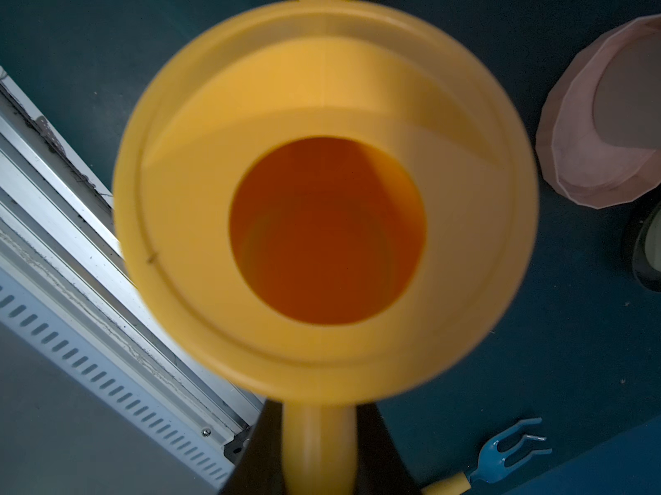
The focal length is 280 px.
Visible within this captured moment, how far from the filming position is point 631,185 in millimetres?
280

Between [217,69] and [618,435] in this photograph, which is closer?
[217,69]

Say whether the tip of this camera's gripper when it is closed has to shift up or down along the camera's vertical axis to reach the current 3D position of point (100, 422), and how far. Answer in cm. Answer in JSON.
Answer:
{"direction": "down", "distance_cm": 12.9}

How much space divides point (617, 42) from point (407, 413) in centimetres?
37.0

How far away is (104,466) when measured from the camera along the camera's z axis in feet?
0.995

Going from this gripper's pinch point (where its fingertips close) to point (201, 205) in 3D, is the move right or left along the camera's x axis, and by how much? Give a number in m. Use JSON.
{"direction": "left", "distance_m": 0.020}

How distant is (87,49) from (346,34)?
0.210 m

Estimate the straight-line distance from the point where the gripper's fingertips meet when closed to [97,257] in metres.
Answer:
0.234

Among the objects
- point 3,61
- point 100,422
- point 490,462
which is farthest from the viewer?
point 490,462

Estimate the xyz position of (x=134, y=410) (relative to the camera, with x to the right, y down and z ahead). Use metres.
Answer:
(-0.215, 0.166, 0.286)

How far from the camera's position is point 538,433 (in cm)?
41.8

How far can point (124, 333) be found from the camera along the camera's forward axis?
0.829ft

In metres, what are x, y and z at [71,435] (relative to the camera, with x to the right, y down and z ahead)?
(-0.283, 0.192, 0.280)

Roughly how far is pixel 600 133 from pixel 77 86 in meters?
0.402

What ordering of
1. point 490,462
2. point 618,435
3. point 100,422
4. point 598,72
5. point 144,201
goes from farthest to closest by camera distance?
point 618,435
point 490,462
point 100,422
point 598,72
point 144,201

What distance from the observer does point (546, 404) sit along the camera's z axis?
0.398m

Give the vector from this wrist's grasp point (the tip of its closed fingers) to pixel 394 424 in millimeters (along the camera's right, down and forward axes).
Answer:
(85, 154, 259)

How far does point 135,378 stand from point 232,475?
0.965ft

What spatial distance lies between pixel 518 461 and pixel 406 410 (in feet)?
0.706

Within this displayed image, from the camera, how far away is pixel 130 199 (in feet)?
0.182

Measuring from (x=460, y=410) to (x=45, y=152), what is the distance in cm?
48.7

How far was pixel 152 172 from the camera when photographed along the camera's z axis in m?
0.057

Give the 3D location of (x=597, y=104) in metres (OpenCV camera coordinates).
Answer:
(0.205, -0.104, 0.233)

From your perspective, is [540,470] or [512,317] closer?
[512,317]

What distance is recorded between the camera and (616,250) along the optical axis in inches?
12.68

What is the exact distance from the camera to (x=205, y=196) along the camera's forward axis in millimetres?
58
